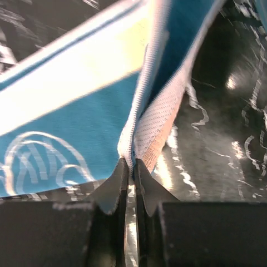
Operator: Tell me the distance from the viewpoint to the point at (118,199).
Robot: 0.085m.
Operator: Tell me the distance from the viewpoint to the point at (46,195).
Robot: 0.383m.
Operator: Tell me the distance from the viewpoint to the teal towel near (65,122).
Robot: 0.305m.
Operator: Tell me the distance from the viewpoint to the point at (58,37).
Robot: 0.262m.
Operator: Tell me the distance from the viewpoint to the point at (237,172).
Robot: 0.249m.
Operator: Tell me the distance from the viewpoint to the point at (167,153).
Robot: 0.271m.
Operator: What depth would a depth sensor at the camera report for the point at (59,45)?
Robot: 0.265m.
